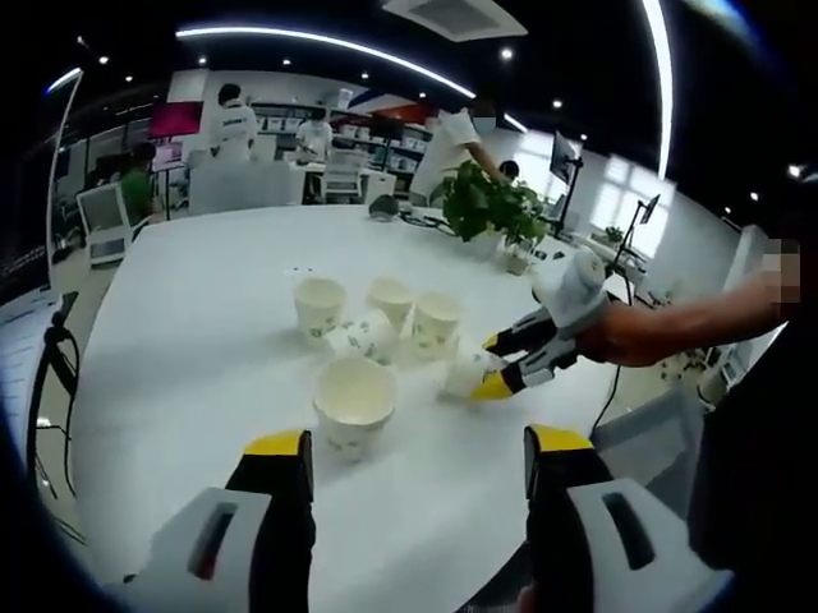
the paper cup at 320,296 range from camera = 34.5 cm
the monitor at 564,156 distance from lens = 176.5 cm
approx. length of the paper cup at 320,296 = 9.6 cm
